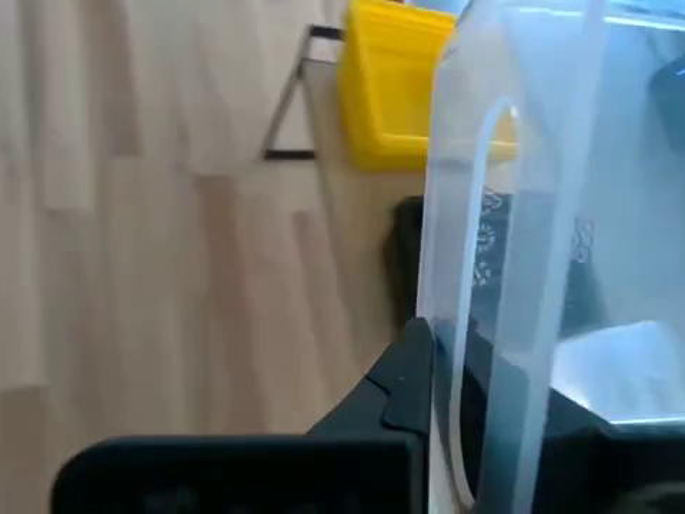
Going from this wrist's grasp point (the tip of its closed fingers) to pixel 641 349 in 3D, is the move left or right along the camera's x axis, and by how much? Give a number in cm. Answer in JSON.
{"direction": "right", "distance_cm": 9.8}

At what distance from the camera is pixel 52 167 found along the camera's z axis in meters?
0.434

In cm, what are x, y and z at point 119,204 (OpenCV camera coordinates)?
(-20.3, -4.8, 44.6)

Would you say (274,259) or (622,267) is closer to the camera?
(622,267)

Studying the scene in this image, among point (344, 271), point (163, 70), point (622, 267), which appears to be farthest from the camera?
point (163, 70)

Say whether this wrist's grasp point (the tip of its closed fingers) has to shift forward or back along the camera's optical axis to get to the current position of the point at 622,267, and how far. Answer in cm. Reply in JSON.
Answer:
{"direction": "forward", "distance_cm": 6.4}

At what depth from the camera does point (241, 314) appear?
0.463 m

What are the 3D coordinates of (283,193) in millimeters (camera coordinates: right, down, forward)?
(-62, -69, 512)

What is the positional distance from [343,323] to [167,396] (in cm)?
18.0

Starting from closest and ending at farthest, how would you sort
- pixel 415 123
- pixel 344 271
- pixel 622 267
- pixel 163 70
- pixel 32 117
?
pixel 622 267 < pixel 344 271 < pixel 415 123 < pixel 32 117 < pixel 163 70

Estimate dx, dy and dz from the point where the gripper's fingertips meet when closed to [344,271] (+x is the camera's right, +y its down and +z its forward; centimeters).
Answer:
(-1.9, -0.8, 24.1)

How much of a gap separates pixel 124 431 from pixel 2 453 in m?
0.080

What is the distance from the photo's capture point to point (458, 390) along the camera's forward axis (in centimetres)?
8.0

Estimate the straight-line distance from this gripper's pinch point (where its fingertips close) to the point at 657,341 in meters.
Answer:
0.124

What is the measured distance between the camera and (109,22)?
1.593 ft

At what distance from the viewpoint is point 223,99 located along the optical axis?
0.512 metres

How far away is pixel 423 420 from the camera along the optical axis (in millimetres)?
61

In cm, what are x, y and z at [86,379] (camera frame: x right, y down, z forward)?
(-21.0, 10.1, 40.3)

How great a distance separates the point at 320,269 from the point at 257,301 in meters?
0.077

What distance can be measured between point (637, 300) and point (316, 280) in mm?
359

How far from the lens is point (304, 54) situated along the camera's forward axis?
0.377 m

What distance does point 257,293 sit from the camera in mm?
474

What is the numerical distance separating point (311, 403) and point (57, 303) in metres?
0.239

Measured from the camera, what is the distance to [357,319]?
342 millimetres

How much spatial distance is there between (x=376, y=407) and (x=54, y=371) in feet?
1.356

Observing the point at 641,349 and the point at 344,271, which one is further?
the point at 344,271

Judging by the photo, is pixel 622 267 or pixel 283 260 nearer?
pixel 622 267
